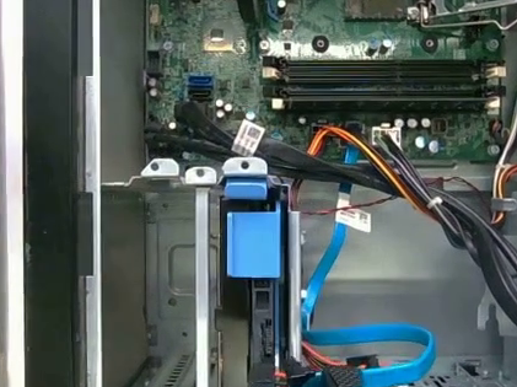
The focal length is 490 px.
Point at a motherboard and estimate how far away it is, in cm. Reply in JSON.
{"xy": [286, 22], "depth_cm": 33.3}
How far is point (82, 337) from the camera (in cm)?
18.4
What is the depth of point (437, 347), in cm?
35.1
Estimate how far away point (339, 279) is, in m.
0.352
